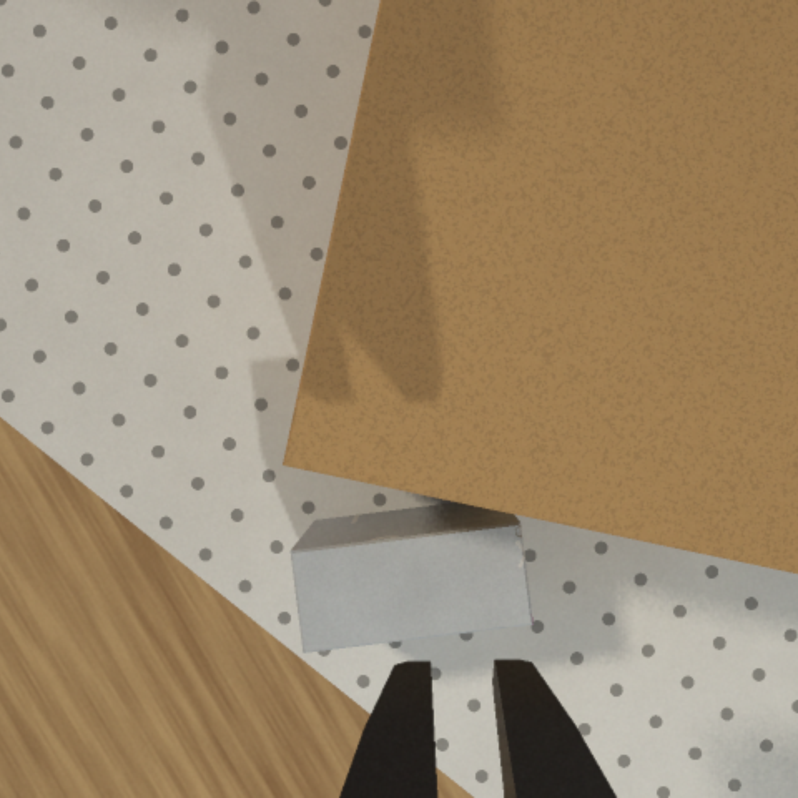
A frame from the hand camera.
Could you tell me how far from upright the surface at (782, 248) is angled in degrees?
90
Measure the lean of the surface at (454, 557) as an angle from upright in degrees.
90
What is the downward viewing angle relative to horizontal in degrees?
89
